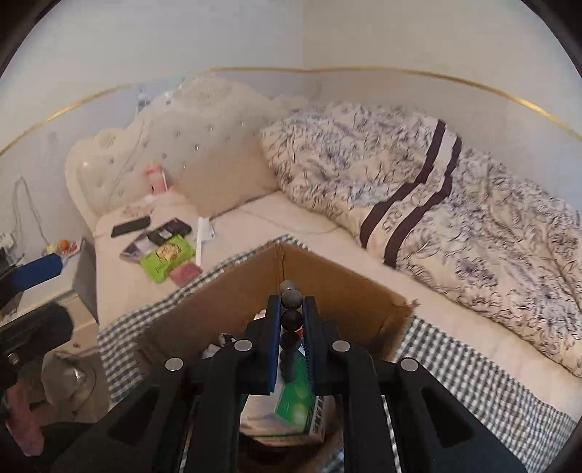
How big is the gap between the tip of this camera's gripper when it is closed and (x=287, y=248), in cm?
21.2

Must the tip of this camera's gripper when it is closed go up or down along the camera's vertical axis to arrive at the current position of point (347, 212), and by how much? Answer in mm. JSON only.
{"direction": "up", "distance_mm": 123}

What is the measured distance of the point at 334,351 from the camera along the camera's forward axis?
75 millimetres

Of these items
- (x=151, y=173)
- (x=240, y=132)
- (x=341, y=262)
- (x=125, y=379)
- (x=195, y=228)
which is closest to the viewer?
(x=125, y=379)

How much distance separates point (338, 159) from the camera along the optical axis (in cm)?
72.8

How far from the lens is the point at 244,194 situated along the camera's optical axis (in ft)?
2.592

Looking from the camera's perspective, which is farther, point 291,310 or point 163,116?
point 163,116

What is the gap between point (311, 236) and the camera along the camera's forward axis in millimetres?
631

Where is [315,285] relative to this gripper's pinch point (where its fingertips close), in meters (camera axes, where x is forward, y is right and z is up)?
(0.207, 0.037, -0.026)

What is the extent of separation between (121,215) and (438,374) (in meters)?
1.117

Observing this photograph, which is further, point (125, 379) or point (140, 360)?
point (125, 379)

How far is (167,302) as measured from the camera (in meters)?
0.417

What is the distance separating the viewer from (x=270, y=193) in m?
0.859

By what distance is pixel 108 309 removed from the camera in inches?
15.08

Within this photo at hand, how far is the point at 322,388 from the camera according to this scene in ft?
0.210

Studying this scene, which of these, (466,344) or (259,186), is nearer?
(466,344)

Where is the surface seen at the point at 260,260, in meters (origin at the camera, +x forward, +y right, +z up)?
(0.326, -0.044, -0.024)

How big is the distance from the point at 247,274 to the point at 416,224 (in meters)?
0.444

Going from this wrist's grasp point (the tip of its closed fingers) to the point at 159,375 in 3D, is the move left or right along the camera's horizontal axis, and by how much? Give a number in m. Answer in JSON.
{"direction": "left", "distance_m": 0.046}

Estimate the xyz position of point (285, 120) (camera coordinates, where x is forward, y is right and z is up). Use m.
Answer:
(0.801, -0.020, 0.495)

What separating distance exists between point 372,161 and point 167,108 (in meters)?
0.977

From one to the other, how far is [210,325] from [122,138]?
1005 millimetres

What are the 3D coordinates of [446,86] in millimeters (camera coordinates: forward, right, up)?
(715, 790, 802)

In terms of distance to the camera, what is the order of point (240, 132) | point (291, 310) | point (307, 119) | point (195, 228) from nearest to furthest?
point (291, 310) → point (195, 228) → point (307, 119) → point (240, 132)

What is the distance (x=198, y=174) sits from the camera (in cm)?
83.4

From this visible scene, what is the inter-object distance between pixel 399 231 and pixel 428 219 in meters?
0.108

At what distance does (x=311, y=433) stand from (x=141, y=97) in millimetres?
1307
